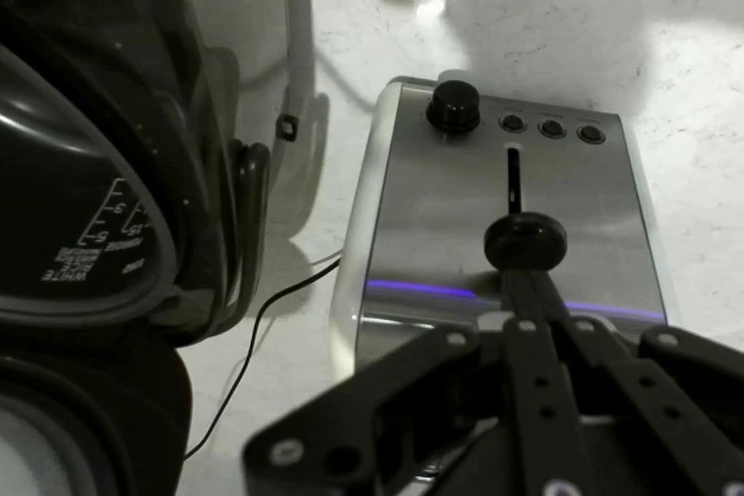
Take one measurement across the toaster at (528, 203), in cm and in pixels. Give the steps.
Physical span ≈ 15.3 cm
Edge pixels: (347, 231), (642, 187)
Span in the image = √((642 − 347)² + (231 − 187)²) = 298 px
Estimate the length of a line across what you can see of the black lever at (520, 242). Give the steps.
Physical span ≈ 3.1 cm
Edge pixels: (483, 242), (566, 242)
Span in the image = 566 − 483 = 83 px
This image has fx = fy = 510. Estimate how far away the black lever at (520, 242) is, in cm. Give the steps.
Distance = focal length × physical span ÷ span in the image = 510 × 3.1 ÷ 83 = 19.0 cm
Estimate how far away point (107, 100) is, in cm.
15.1
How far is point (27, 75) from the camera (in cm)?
13.5
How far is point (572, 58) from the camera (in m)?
0.302
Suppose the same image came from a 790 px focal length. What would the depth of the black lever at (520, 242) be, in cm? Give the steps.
Distance = focal length × physical span ÷ span in the image = 790 × 3.1 ÷ 83 = 29.5 cm
